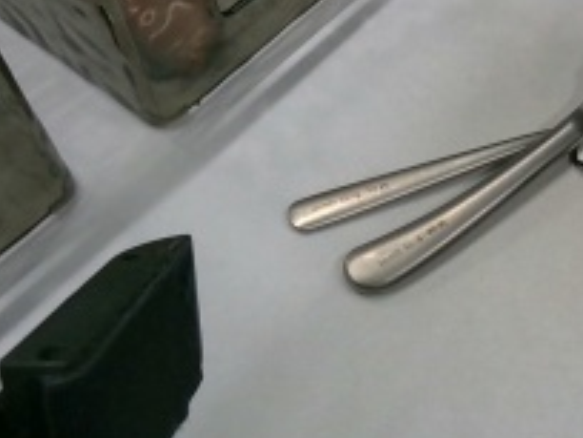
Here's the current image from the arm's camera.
Q: Which is the far one, pixel (75,367) or pixel (361,299)? Tell me briefly.
A: Pixel (361,299), I'd say.
Q: From pixel (18,4), how far is pixel (375,276)? Roughly is fine. Tell me briefly.
A: approx 17 centimetres
Q: So which is further, pixel (381,233) or pixel (447,30)? Answer in a sentence.
A: Pixel (447,30) is more distant.
Q: How far does pixel (18,4) lie from the point of view of this shot? Roughly is fine. Answer in a sentence.
A: I'd say 25 centimetres.
Q: depth from camera for pixel (530,127)
Roughly is fine. Tell me briefly.
A: Estimated at 24 centimetres.
